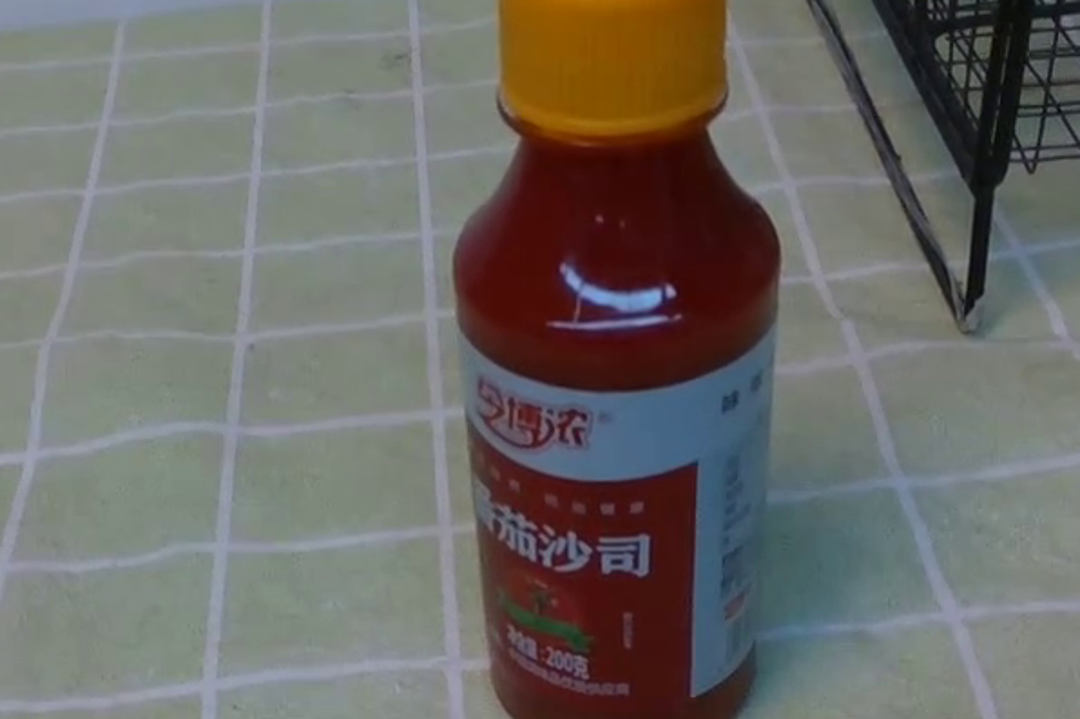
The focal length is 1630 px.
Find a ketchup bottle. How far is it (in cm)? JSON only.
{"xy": [617, 261], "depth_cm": 23.2}
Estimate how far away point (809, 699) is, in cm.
30.1
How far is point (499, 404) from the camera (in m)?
0.249
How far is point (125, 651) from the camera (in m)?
0.327
